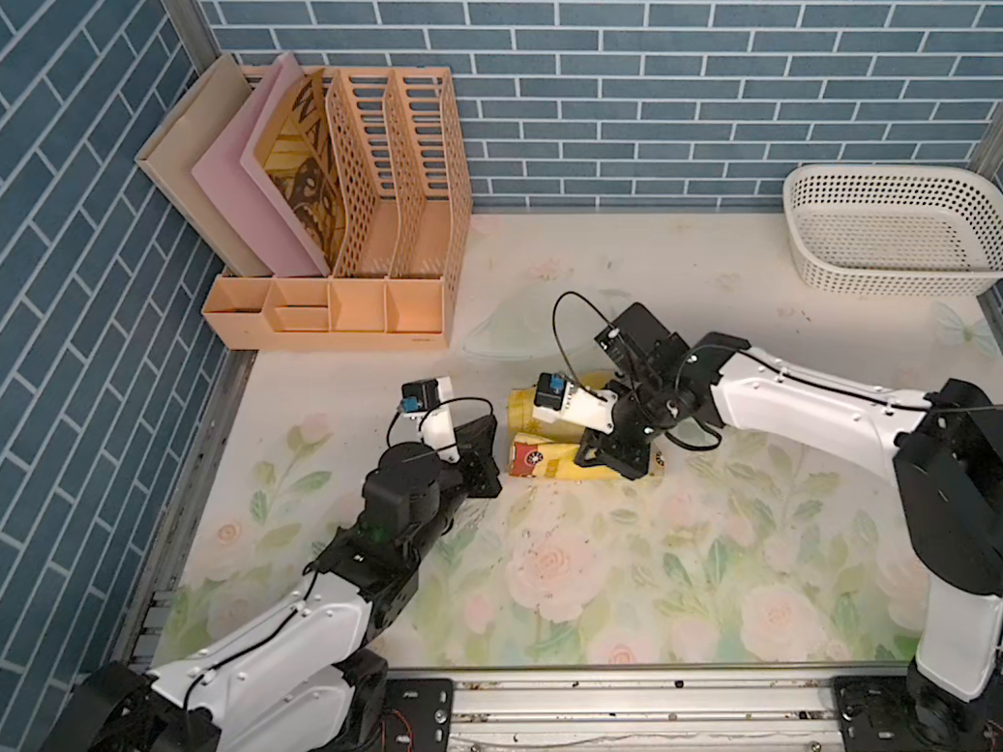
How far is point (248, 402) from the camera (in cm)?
100.1
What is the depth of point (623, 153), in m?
1.173
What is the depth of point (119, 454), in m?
0.847
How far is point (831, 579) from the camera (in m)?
0.853
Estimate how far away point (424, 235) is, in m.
1.198
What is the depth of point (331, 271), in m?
1.038
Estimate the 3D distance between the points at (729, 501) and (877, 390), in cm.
41.1
